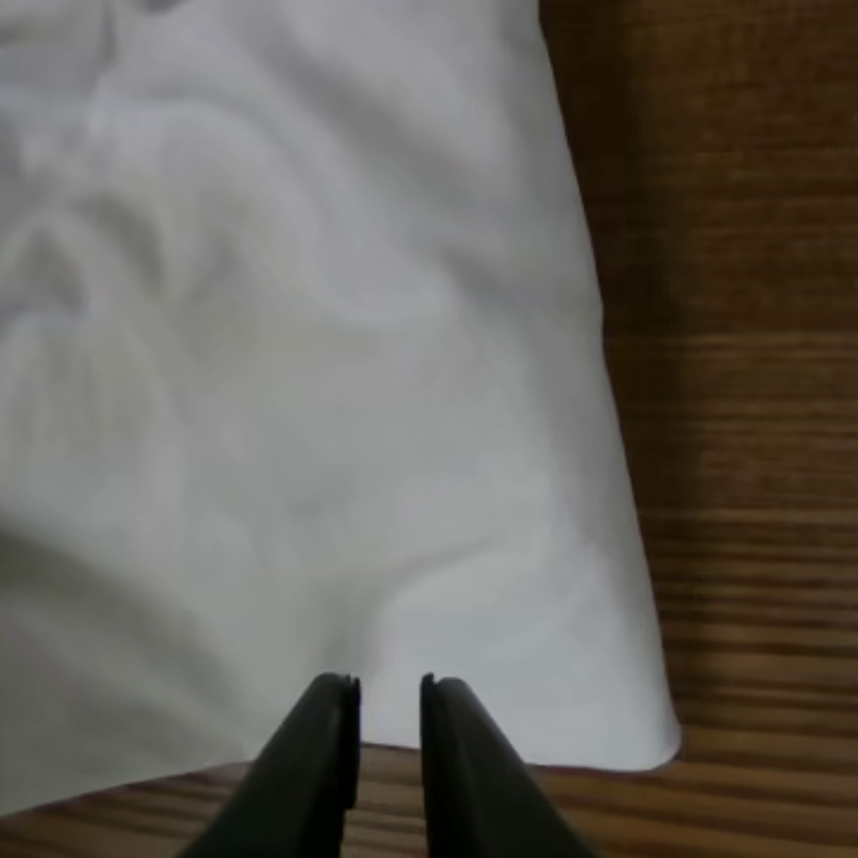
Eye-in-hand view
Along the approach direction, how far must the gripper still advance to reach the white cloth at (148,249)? About 10.2 cm.
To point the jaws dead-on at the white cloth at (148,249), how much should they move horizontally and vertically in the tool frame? Left by 5.4 cm; up by 3.5 cm.
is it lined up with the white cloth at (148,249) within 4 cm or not No.
